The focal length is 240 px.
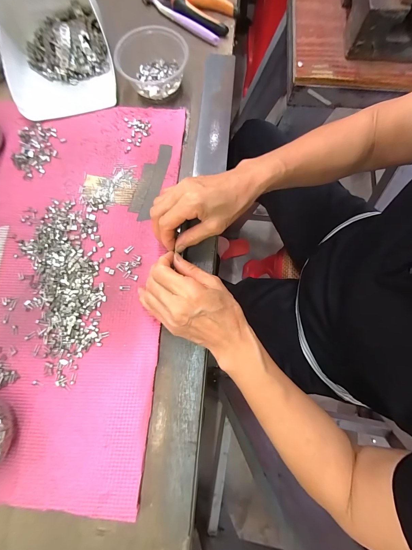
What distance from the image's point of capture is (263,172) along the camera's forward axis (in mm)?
271

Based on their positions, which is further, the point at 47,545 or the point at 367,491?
the point at 47,545

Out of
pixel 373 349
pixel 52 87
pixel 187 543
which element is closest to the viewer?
pixel 373 349

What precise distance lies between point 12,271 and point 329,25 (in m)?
0.707

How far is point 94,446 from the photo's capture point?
297 millimetres

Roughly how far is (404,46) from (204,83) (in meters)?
0.365

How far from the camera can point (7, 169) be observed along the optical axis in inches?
14.08

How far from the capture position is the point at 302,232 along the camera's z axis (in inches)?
22.40

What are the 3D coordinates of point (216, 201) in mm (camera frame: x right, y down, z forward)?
(12, -79, 253)

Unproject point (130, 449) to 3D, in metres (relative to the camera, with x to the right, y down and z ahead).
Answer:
(-0.085, 0.195, 0.295)

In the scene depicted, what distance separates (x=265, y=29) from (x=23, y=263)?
4.174 feet

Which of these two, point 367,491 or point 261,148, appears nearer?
point 367,491

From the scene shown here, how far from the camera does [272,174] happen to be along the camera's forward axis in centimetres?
27.1

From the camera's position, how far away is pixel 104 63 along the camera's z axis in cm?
37.7

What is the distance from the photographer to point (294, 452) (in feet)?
0.873

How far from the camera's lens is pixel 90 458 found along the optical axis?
29.5cm

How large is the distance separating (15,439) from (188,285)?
271mm

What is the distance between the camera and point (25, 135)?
14.34 inches

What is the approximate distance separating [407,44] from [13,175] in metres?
0.687

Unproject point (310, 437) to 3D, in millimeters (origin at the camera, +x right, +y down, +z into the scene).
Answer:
(107, 163, 258)

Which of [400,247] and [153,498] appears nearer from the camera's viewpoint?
[400,247]

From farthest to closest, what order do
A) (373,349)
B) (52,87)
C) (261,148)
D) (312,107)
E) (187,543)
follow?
(261,148)
(312,107)
(52,87)
(187,543)
(373,349)

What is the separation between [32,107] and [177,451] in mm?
522
